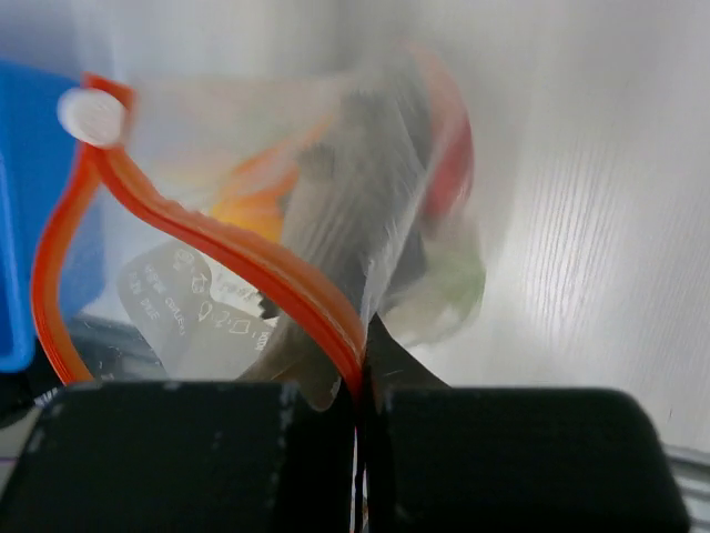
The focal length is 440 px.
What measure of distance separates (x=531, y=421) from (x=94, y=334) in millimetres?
626

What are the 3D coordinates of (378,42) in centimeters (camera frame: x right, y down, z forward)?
(2.1, -19.7, 37.1)

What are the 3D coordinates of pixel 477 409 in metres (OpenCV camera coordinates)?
(0.009, 0.010, 0.031)

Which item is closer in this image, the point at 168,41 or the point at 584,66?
the point at 584,66

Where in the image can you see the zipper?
(227, 252)

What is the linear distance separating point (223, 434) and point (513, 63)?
1.285 ft

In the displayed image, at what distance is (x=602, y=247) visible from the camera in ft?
1.207

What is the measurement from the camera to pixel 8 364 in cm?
39.9

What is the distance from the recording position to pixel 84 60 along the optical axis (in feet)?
1.503

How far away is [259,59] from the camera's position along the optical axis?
16.01 inches

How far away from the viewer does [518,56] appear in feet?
1.134

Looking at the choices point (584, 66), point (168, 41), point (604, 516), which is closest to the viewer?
point (604, 516)

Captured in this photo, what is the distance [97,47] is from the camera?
450 millimetres

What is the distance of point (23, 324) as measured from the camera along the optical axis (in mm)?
392

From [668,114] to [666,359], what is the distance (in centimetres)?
21.2

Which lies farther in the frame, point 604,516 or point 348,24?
point 348,24

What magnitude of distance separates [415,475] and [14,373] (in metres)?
0.617

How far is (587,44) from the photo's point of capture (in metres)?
0.331
